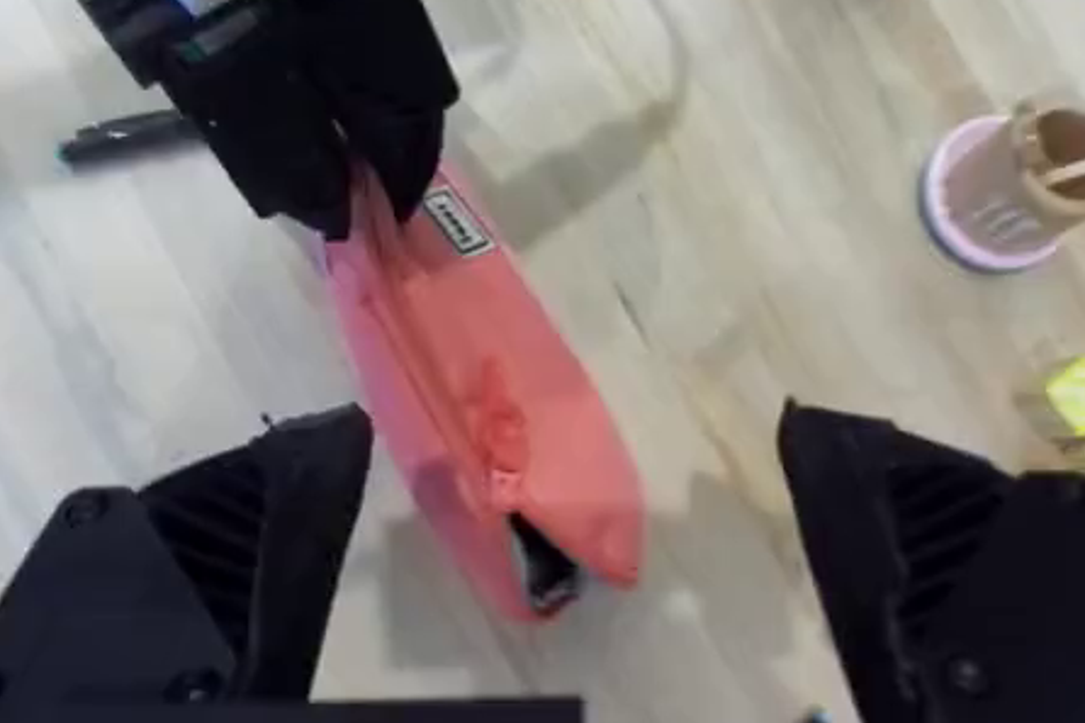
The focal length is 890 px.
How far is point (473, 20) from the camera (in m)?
0.453
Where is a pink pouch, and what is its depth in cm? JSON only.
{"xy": [480, 395], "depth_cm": 36.0}
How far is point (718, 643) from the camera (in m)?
0.429
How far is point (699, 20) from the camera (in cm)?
46.6
